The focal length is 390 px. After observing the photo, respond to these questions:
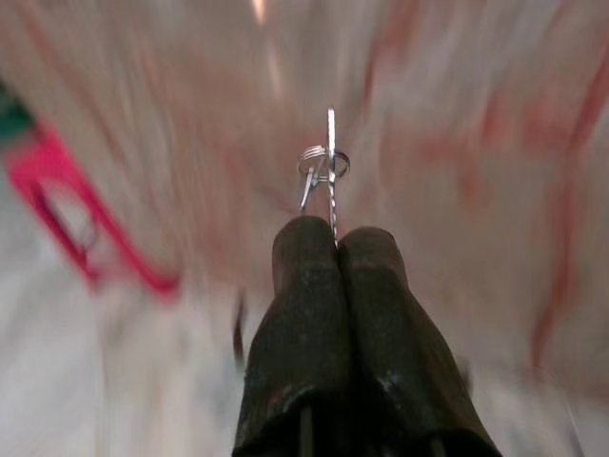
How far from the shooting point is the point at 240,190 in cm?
47.3

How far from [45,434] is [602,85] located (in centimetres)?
112.4

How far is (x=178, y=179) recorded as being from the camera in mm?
520

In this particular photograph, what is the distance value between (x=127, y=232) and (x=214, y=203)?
12.20 inches

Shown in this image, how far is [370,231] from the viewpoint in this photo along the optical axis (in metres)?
0.090

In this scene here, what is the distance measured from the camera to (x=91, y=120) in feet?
1.724

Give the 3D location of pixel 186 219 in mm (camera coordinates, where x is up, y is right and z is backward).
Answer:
(19, -177, -583)

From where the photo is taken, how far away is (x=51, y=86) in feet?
1.695

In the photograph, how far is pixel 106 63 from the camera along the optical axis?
433 millimetres

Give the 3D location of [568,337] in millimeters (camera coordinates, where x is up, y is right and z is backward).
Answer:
(-105, 264, -383)

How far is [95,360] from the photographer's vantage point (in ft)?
3.203

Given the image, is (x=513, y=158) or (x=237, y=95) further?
(x=237, y=95)

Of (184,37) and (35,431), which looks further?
(35,431)

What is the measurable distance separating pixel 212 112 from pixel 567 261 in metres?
0.361

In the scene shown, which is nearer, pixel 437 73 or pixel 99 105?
pixel 437 73

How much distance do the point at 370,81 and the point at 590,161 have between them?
0.537 feet

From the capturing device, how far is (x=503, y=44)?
0.786ft

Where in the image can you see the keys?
[324, 170]
